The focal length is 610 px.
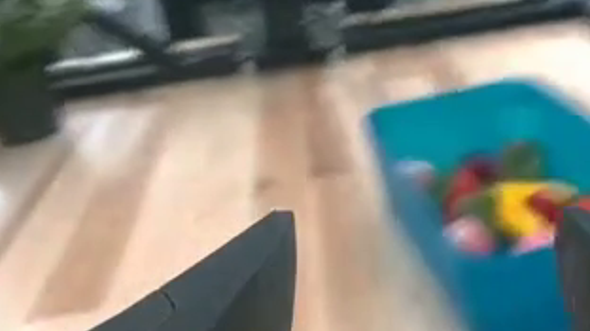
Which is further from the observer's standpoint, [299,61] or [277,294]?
[299,61]

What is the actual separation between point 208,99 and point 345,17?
0.261 m

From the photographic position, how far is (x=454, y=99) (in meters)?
0.420

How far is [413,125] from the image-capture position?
42.1cm

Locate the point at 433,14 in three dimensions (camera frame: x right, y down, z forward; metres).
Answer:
(0.184, -0.199, 0.782)

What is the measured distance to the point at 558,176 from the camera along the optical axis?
39.1 cm

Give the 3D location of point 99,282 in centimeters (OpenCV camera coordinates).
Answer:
(-12.3, 7.4, 41.3)

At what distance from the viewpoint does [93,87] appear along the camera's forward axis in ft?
2.480

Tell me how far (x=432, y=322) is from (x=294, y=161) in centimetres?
22.4

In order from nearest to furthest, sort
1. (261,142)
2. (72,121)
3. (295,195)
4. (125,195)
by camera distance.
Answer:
(295,195)
(125,195)
(261,142)
(72,121)

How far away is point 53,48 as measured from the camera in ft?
2.070

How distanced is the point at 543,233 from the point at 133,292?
0.249 metres

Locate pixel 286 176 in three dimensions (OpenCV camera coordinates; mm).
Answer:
(-5, 8, 494)

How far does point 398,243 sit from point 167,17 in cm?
82.7

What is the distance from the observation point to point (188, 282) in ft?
0.259

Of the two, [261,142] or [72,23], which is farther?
[72,23]

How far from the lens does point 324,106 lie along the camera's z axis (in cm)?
60.9

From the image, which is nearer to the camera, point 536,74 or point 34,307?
point 34,307

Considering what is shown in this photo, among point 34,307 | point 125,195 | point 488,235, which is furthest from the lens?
point 125,195

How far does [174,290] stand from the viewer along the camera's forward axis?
77 millimetres

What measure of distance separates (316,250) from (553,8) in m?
0.516

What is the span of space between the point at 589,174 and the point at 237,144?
0.312 meters

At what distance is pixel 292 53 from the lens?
732mm
